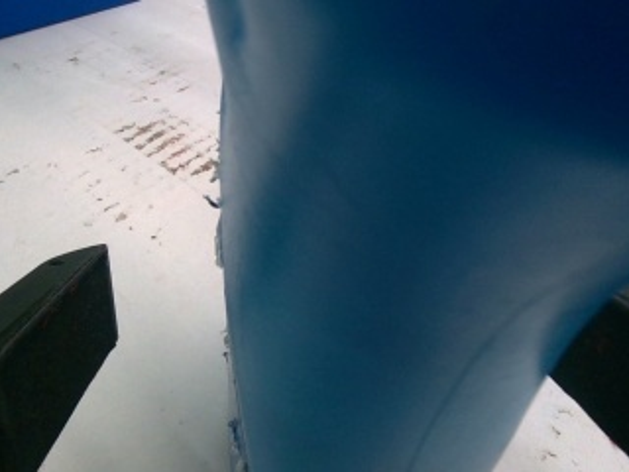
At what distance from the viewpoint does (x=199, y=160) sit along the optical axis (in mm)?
240

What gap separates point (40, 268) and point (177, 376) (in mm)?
88

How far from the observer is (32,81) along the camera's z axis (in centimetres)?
28.9

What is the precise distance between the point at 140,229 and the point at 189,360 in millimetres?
76

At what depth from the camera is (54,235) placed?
7.52 inches

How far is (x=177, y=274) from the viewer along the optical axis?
0.182m

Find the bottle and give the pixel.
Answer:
(451, 225)

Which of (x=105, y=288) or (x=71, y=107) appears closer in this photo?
(x=105, y=288)

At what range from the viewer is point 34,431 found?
62mm

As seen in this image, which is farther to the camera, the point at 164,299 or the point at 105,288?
the point at 164,299

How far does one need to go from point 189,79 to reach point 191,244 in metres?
0.167

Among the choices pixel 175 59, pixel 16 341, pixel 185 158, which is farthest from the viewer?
pixel 175 59

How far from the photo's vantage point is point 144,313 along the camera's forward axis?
0.167 m

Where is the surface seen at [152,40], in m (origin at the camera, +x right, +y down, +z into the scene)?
(-0.138, -0.167, 0.350)

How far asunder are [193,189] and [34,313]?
0.541 ft

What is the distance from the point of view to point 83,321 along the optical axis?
0.076m

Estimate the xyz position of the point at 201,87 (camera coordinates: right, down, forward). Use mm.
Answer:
(-81, -106, 299)

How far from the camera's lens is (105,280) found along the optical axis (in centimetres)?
8.4
